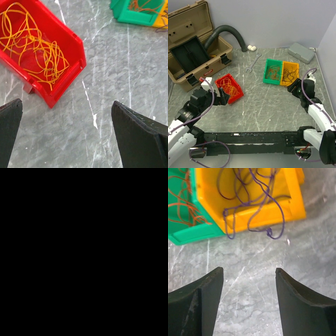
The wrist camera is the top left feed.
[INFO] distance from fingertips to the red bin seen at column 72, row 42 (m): 0.158
